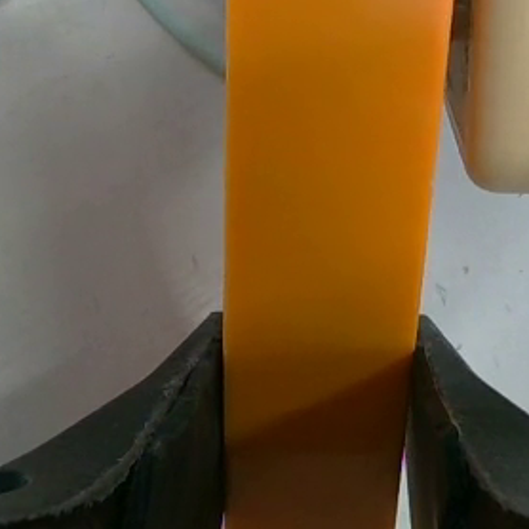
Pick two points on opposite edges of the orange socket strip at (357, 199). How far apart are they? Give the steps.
Actual size: about 2.9 cm
Edge pixels: (226, 198), (430, 200)
Size in pixels = sqrt((430 - 226)^2 + (200 - 198)^2) = 204 px
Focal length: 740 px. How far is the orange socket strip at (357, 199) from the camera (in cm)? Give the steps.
Distance from the camera = focal length * actual size / size in pixels = 740 * 2.9 / 204 = 10.5 cm
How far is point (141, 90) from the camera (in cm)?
18.9
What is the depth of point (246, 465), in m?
0.12
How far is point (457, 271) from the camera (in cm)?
26.1
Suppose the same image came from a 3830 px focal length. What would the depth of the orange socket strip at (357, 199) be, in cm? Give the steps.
Distance from the camera = focal length * actual size / size in pixels = 3830 * 2.9 / 204 = 54.4 cm
